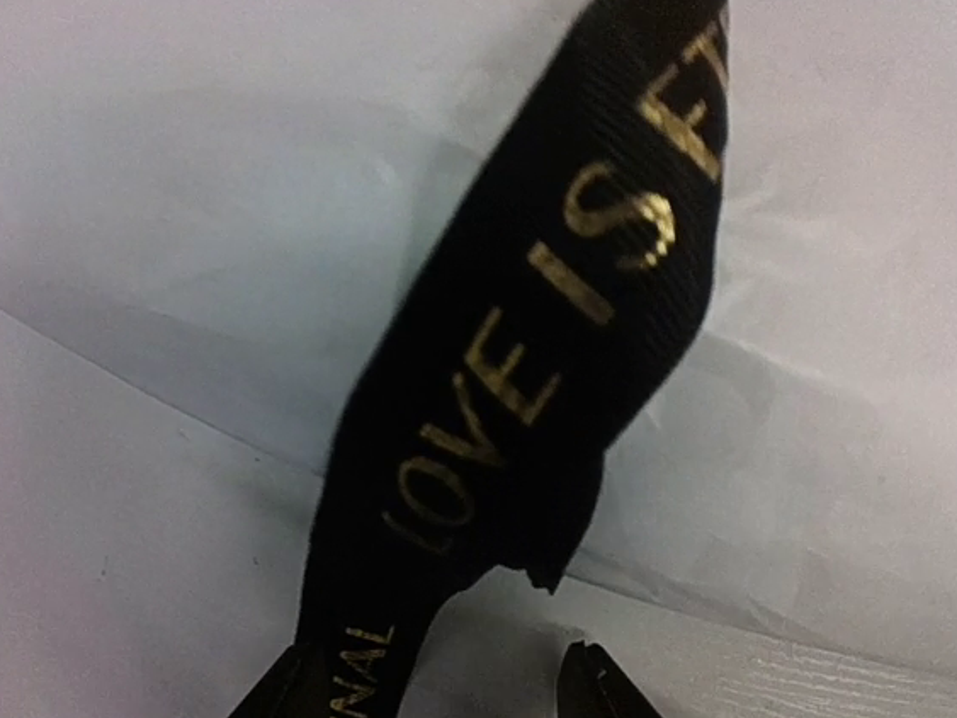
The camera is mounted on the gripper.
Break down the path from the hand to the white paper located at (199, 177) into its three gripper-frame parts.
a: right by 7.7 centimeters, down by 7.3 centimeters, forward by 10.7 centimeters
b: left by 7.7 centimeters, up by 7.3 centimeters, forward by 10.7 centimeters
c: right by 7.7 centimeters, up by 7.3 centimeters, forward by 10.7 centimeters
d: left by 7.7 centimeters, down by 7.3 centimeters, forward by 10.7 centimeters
b
